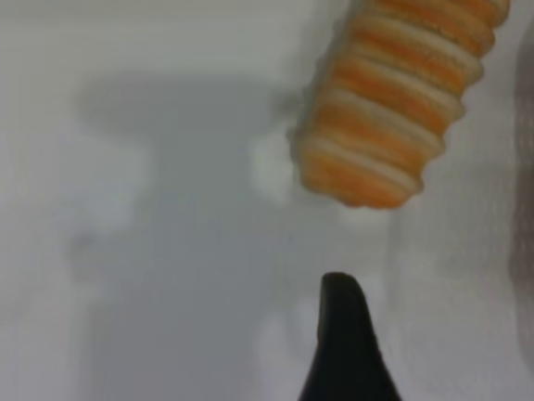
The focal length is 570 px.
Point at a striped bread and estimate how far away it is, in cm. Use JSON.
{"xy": [388, 95], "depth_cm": 21.2}
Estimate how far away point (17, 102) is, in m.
0.246
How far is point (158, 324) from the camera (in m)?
0.249
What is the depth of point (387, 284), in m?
0.255
